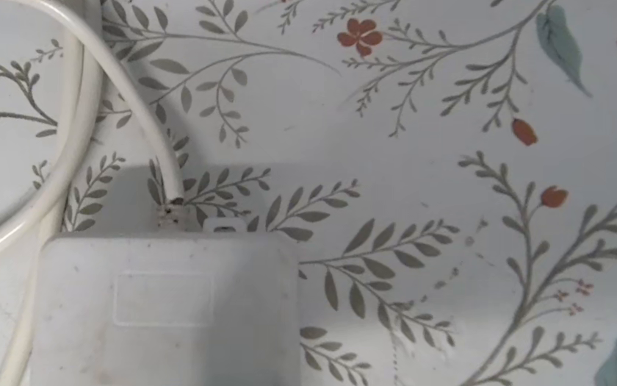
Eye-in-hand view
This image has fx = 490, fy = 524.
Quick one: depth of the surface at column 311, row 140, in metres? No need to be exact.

I'd say 0.19 m.

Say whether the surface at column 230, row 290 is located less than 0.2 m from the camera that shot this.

yes

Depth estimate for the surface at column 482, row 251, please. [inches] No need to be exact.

It's roughly 7 in from the lens.

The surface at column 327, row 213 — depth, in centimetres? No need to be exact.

18 cm.

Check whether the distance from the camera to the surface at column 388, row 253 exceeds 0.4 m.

no

